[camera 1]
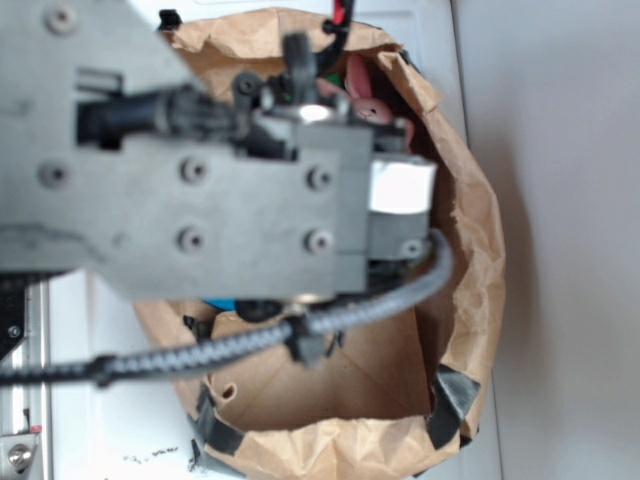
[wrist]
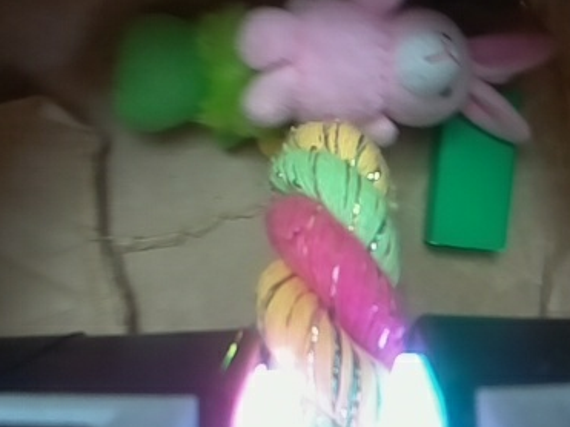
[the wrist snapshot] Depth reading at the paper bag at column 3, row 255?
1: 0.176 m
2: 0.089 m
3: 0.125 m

1

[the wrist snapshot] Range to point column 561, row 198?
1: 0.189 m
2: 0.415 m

1

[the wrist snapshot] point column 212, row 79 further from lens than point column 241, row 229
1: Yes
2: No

2

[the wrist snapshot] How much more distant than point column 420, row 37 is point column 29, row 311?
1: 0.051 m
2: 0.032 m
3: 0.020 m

2

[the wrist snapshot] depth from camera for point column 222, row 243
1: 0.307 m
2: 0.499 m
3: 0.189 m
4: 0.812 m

3

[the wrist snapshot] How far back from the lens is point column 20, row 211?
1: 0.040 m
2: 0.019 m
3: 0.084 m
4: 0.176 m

4

